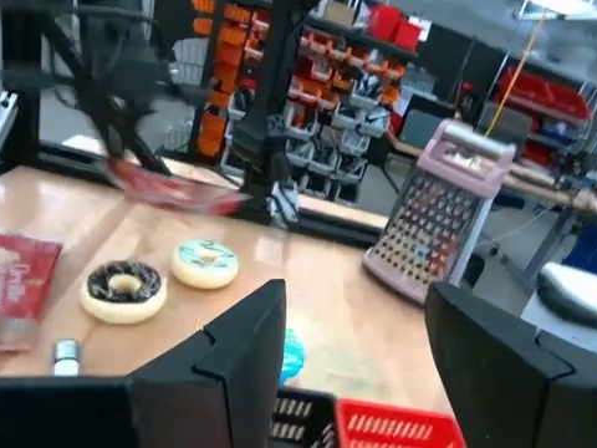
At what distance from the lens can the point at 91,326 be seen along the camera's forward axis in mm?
398

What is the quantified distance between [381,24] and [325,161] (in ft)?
2.597

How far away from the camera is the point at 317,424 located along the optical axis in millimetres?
334

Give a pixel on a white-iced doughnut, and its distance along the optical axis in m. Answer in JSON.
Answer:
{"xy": [205, 263], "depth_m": 0.497}

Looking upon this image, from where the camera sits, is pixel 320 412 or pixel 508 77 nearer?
pixel 320 412

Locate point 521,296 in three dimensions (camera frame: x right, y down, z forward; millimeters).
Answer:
(1528, 497, 2674)

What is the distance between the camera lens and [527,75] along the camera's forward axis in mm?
4150

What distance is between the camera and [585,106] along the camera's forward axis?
13.988ft

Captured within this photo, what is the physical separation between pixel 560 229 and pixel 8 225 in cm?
311.5

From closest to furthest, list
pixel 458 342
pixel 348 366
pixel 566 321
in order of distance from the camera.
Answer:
pixel 458 342, pixel 348 366, pixel 566 321

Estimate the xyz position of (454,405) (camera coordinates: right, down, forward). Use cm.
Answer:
(3.5, 4.0, 8.7)

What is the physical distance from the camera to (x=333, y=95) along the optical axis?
85.72 inches

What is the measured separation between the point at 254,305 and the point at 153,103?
37.7cm

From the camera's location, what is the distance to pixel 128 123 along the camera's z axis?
41.7 centimetres

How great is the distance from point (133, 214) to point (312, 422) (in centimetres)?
41.4

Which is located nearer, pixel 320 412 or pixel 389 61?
pixel 320 412

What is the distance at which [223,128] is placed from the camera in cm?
254.0

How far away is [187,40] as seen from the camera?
8.398ft
